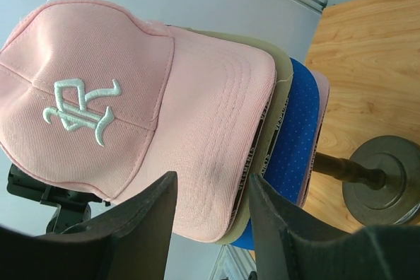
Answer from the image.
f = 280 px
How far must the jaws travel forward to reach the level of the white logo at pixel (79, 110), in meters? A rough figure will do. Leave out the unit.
0.05
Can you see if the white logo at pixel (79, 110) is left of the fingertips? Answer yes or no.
Yes
